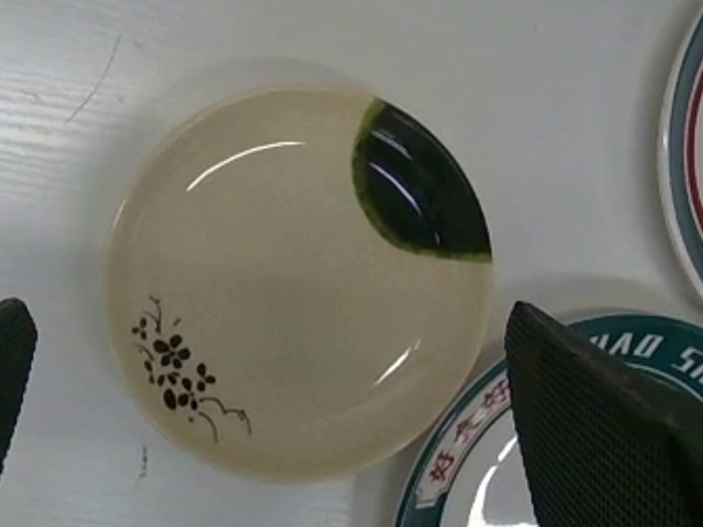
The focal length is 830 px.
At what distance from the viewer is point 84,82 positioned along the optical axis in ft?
0.957

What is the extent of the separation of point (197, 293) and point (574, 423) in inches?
8.46

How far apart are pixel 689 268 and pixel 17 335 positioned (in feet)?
0.945

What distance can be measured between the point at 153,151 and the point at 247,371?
0.091m

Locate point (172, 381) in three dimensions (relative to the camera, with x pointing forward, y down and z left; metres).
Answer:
(0.307, 0.044, 0.067)

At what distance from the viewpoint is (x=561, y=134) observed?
0.348m

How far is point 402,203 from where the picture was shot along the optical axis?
1.062 ft

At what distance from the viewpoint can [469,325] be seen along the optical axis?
0.332 m

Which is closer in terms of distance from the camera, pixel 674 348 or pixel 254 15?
pixel 254 15

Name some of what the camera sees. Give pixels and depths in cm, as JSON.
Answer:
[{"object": "cream flower-marked plate", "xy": [298, 266], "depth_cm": 31.8}]

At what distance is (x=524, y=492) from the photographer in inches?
14.14

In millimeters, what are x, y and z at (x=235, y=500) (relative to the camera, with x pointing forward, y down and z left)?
(327, 94, 46)

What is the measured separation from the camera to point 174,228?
30.2 cm

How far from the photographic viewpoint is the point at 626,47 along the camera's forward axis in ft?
1.154

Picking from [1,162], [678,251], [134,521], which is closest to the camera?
[1,162]

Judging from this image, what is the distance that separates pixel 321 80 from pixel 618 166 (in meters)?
0.135

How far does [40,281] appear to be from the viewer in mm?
295

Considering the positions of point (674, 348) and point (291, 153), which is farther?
point (674, 348)
